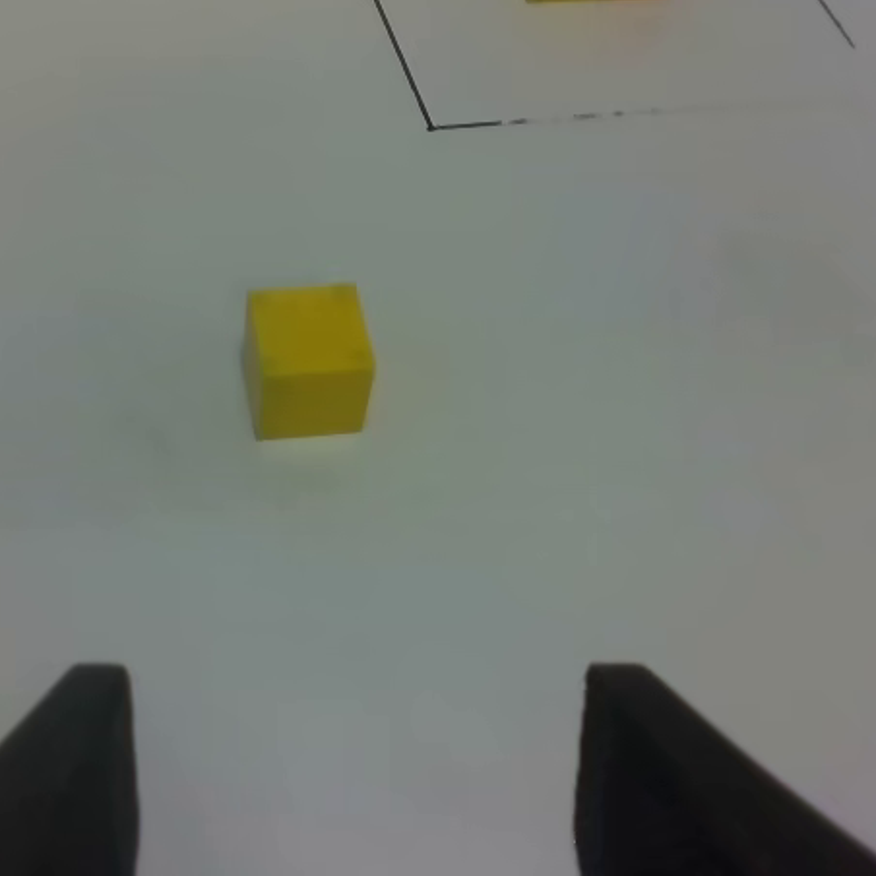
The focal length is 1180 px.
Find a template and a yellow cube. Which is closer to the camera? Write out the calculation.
Template: at (599, 55), depth: about 55.1 cm
Yellow cube: at (309, 357), depth: about 38.0 cm
Comparison: 38.0 < 55.1
Answer: yellow cube
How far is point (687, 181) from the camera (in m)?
0.501
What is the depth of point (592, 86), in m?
0.537
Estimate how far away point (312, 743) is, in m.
0.347
